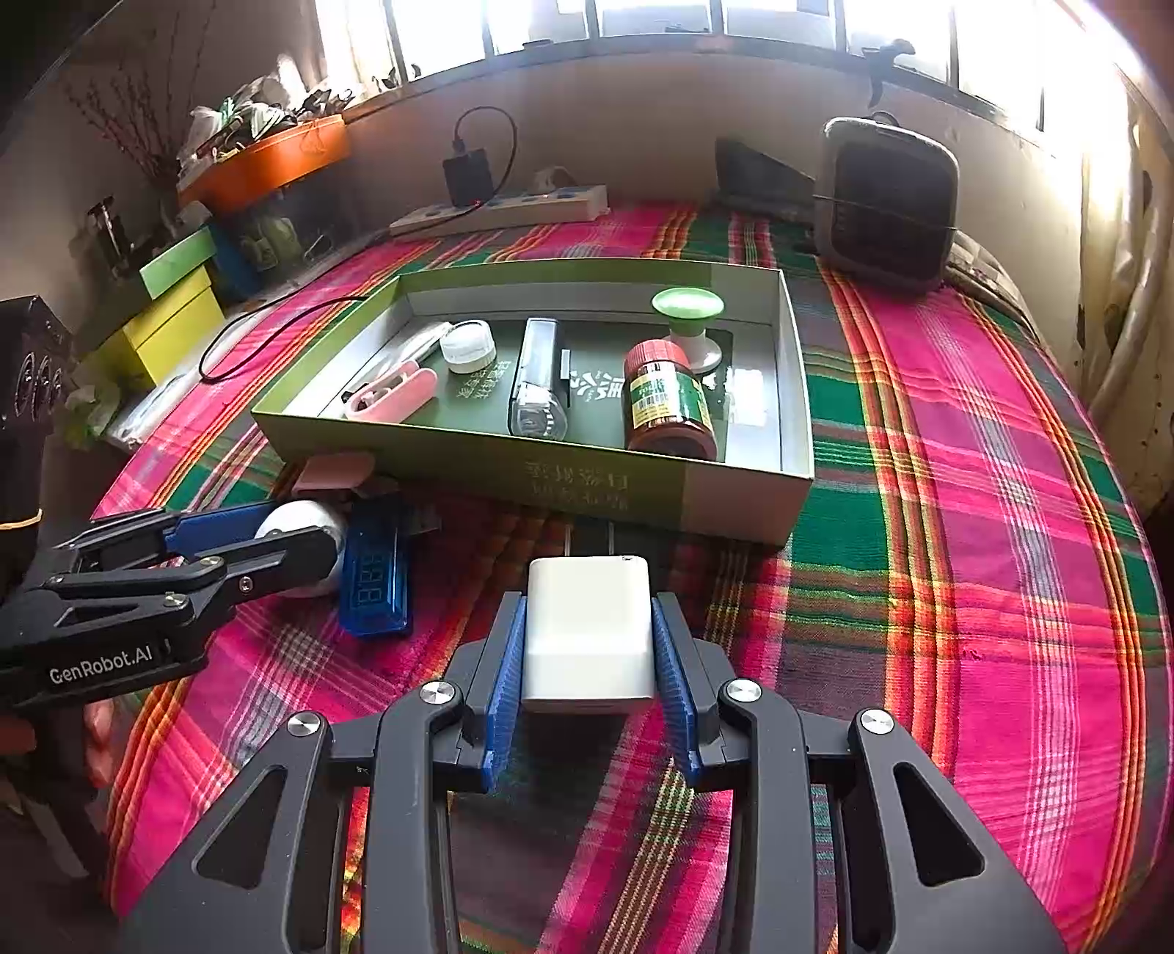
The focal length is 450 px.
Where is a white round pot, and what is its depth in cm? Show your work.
Position in the image: (467, 346)
Opposite edges: (442, 355), (494, 339)
Apparent size = √((494 - 442)² + (355 - 339)²) = 54 px
Actual size ≈ 2.8 cm
Distance = focal length × actual size / apparent size = 450 × 2.8 / 54 = 23.3 cm
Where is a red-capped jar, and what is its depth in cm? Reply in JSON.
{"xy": [665, 401], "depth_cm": 14.5}
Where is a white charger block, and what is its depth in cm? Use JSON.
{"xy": [588, 632], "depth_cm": 10.5}
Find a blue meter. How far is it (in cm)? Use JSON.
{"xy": [375, 580], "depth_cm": 13.5}
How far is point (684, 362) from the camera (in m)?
0.166
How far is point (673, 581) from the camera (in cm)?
14.0
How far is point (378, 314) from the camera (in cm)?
25.2
